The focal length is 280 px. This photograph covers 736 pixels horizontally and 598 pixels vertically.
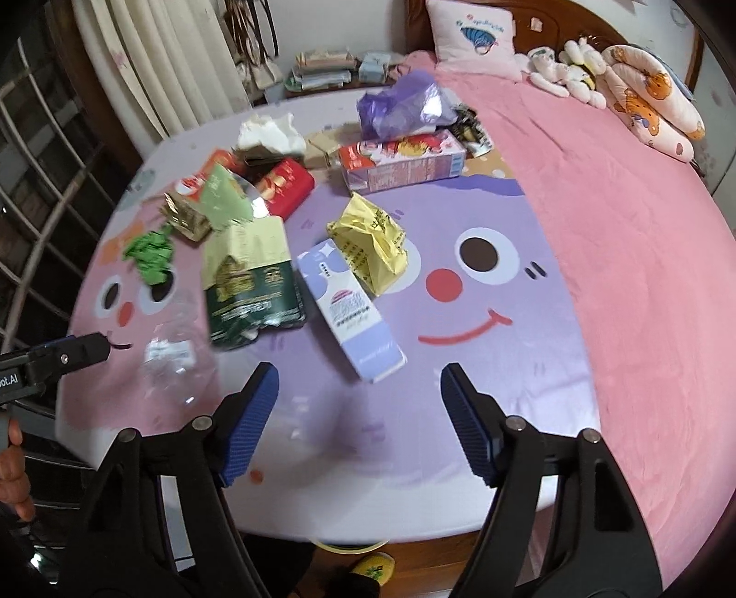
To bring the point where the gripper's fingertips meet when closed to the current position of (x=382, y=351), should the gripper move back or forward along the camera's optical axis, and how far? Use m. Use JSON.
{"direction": "forward", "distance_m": 0.082}

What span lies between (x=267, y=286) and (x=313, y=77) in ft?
3.709

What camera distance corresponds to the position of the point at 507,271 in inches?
10.09

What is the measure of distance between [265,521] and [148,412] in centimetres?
16.4

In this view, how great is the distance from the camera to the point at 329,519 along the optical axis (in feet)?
0.546

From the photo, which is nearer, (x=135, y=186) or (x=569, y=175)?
(x=135, y=186)

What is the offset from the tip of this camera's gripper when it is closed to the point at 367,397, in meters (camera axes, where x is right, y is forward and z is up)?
(0.004, 0.084, -0.049)

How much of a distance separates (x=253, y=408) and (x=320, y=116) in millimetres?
500

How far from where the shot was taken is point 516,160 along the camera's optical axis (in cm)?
54.6

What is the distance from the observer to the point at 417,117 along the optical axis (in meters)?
0.280

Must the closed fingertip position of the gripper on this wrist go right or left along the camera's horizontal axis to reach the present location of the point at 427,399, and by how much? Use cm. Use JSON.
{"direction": "right", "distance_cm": 5.1}

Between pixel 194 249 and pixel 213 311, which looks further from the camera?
pixel 194 249

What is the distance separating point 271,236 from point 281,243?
11mm

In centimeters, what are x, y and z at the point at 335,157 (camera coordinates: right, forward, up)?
(-3.4, 34.5, 17.4)

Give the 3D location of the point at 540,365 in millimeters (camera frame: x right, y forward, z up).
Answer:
(159, 209, -67)

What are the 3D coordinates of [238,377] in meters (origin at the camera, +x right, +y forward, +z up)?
(-0.110, 0.229, -0.078)

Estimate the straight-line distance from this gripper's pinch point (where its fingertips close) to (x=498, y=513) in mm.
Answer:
92

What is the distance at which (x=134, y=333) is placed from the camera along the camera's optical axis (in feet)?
0.856

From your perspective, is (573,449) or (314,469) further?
(314,469)

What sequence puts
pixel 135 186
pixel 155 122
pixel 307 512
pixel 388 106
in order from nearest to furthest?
pixel 307 512, pixel 388 106, pixel 135 186, pixel 155 122

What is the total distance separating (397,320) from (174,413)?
0.235m

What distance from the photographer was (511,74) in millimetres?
842

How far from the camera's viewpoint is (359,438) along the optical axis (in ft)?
0.652

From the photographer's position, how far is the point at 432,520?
0.160 metres

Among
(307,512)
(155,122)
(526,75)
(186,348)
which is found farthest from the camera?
(526,75)

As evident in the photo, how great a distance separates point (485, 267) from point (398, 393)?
0.147 meters

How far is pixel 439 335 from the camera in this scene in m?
0.232
